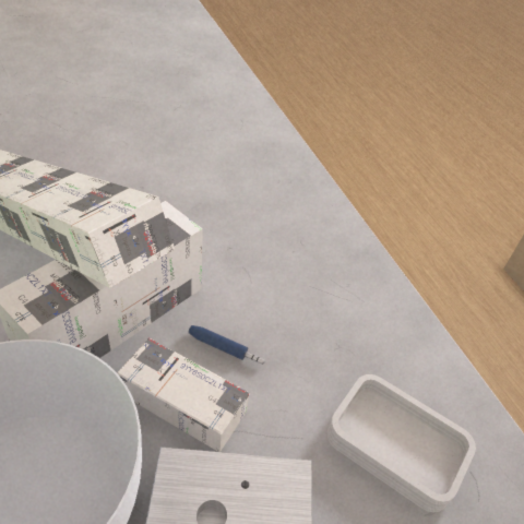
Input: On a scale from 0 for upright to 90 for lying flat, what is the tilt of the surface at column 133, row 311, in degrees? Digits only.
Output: 0
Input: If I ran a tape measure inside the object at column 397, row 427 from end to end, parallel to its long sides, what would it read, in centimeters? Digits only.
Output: 7.0
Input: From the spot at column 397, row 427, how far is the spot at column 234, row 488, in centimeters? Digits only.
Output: 11.4
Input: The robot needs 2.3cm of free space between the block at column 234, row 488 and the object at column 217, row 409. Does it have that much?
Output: nope
